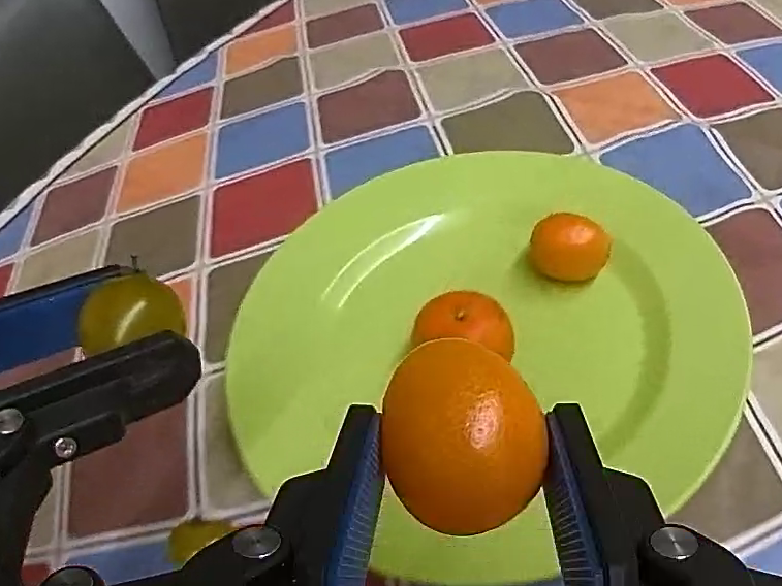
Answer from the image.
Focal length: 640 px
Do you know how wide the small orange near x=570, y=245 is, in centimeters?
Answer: About 3 centimeters.
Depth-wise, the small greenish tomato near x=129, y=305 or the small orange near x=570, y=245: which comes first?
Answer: Pretty sure it's the small greenish tomato.
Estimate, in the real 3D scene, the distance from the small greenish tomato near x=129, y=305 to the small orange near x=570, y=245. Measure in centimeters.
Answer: 18 centimeters
